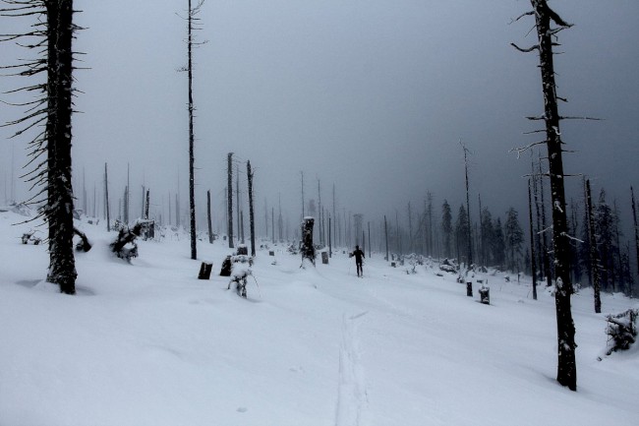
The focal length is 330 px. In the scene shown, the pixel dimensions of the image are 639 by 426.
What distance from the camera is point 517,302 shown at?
20.2m

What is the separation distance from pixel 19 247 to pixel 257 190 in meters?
27.2

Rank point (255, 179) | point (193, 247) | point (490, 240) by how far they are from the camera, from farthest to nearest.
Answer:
point (490, 240) → point (255, 179) → point (193, 247)

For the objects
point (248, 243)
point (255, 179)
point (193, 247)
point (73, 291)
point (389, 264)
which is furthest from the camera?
point (248, 243)

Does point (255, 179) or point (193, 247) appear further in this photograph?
point (255, 179)

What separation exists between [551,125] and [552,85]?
0.93 metres

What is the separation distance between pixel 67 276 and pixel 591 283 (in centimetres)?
6707

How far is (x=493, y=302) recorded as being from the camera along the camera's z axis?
60.6 feet

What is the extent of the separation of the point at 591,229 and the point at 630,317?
51.4 ft

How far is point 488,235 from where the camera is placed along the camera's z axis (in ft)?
218

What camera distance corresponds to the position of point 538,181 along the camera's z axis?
27.6 meters

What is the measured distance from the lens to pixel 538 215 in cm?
2767

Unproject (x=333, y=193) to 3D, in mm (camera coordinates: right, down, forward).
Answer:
(2861, -3947, 66625)

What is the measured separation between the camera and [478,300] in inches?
722

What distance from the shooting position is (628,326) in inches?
380

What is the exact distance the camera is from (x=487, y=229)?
66.8 meters

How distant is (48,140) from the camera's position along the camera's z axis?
6457mm

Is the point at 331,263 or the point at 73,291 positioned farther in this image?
the point at 331,263

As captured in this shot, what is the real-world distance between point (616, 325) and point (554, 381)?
4.93 metres

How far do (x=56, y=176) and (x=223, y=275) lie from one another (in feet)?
20.2

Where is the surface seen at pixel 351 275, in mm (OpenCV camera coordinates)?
(2092, 4120, 21734)

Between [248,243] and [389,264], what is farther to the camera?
[248,243]

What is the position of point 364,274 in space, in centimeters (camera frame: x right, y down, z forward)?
(316, 438, 2348)
